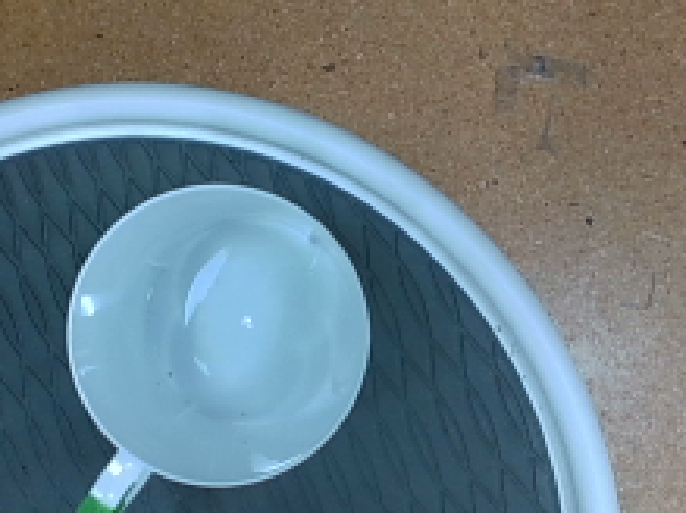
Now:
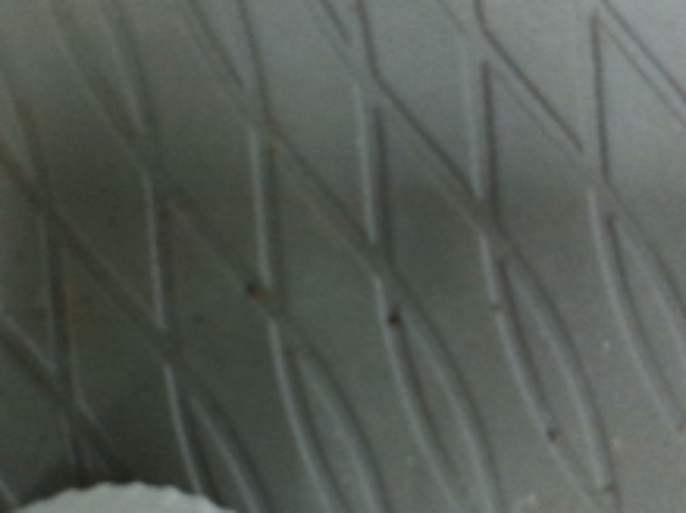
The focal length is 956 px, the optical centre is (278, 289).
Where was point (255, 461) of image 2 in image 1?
out of view
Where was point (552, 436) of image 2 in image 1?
out of view
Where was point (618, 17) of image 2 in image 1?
[420, 502]
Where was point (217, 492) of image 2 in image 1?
out of view
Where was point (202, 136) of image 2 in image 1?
out of view
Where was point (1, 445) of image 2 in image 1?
out of view
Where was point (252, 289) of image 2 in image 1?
out of view
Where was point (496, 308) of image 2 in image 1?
out of view
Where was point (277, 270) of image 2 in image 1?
out of view
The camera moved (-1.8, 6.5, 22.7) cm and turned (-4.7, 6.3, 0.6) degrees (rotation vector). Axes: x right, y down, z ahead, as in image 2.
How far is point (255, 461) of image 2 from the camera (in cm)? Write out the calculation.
Match in image 1: out of view, so can't triangulate
Depth by eye ~ 8.4 cm
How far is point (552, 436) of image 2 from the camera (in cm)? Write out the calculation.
Match in image 1: out of view, so can't triangulate
Depth by eye ~ 8.5 cm
